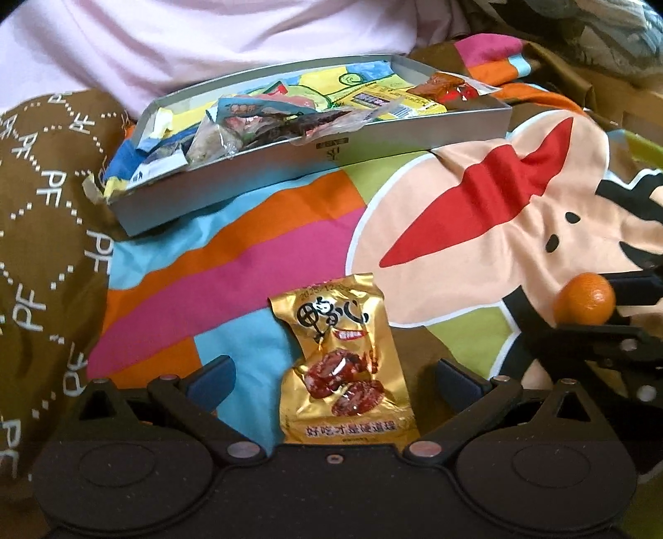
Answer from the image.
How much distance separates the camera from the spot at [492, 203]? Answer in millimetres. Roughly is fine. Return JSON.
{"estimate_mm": 205}
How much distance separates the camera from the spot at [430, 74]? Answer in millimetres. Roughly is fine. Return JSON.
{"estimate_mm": 310}
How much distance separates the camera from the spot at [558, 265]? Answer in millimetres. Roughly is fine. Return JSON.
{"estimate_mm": 170}
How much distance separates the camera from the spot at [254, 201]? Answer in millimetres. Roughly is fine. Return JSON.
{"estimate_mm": 205}
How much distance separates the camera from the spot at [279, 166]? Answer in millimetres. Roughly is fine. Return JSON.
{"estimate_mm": 200}
